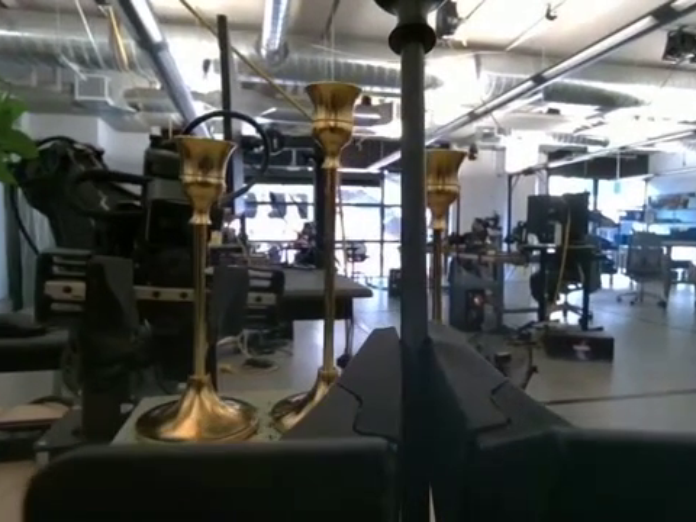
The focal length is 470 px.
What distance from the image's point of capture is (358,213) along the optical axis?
185.12 inches

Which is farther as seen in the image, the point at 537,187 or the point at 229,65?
the point at 537,187

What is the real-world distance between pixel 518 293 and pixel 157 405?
4.805 metres

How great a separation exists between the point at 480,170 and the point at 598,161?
4.412ft

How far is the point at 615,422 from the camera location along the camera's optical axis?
8.597ft

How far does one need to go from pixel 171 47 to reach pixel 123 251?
384.2 cm

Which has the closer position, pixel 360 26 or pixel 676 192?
pixel 360 26

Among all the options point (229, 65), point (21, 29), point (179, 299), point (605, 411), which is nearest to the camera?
point (179, 299)

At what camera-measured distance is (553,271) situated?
425.1 cm

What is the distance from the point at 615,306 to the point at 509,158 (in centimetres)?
206.2

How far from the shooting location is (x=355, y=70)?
170.60 inches

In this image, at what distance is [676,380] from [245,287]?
3923mm

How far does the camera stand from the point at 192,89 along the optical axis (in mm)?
4373

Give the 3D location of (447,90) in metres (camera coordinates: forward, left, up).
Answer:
(4.537, -0.970, 1.661)

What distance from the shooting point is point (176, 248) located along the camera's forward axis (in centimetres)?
38.6

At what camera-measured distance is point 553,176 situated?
5.202m

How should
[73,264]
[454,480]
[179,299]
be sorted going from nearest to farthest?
1. [454,480]
2. [73,264]
3. [179,299]

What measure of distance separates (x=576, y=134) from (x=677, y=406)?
3363mm

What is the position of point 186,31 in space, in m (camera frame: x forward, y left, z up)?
(3.637, 1.250, 1.778)

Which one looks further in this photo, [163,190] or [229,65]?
[229,65]

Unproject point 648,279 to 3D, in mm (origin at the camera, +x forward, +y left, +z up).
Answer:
(4989, -3288, -199)

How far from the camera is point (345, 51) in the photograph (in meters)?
4.209

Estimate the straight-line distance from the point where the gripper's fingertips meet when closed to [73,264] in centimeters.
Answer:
31.4

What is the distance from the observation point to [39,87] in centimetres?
460.0

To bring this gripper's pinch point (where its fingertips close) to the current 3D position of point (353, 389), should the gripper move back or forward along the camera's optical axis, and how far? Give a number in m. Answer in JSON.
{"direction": "back", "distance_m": 0.037}

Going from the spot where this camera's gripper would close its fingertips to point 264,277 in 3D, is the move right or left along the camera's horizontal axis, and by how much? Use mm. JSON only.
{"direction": "left", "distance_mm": 85}

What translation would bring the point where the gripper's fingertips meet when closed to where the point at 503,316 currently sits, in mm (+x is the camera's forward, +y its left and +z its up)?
(4330, -1481, -517)
